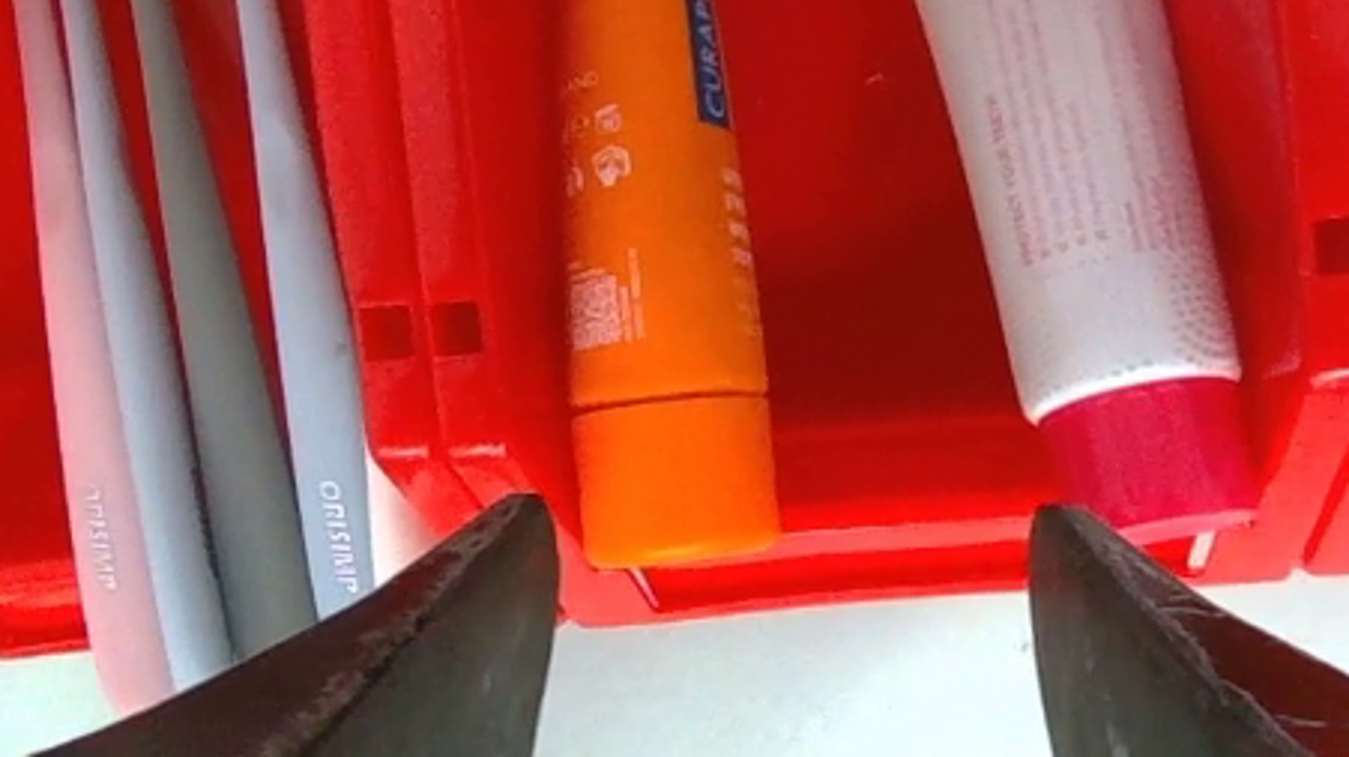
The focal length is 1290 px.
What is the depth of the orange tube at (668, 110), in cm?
18.0
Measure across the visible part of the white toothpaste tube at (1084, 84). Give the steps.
Physical size ≈ 3.3 cm
Opposite edges: (948, 110), (1175, 68)
Size in pixels = √((1175 - 948)² + (110 - 68)²) = 231 px
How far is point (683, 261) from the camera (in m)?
0.178
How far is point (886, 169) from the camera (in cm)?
23.3
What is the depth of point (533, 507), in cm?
14.4
